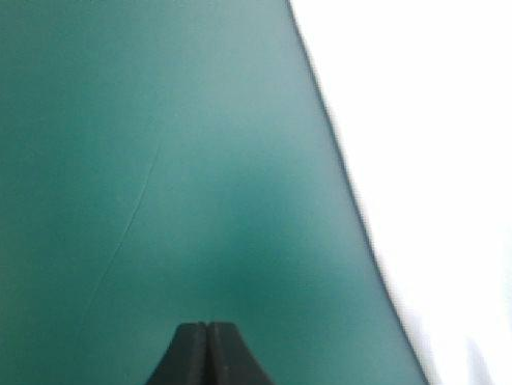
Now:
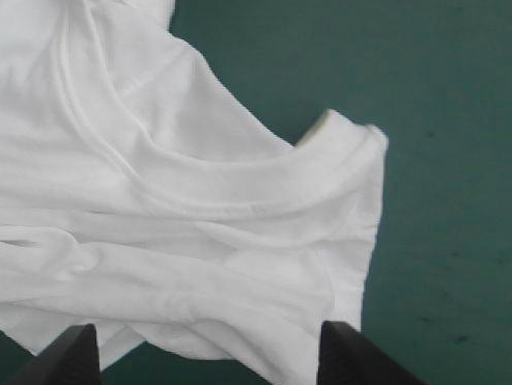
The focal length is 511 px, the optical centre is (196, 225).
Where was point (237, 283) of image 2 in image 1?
out of view
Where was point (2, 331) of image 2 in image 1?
out of view
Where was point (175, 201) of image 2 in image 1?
out of view
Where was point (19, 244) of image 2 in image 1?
out of view
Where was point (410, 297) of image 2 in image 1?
out of view
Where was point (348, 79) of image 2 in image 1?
out of view
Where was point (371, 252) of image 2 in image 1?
out of view
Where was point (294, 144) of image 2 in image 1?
out of view
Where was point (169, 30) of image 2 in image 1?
out of view
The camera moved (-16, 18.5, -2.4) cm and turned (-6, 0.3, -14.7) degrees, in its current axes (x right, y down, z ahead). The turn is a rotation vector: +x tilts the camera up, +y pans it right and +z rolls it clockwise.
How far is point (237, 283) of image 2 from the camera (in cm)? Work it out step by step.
Match in image 1: out of view, so can't triangulate
Depth by eye: about 23.1 cm
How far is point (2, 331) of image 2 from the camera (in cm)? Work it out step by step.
Match in image 1: out of view, so can't triangulate
Depth by eye: about 27.9 cm
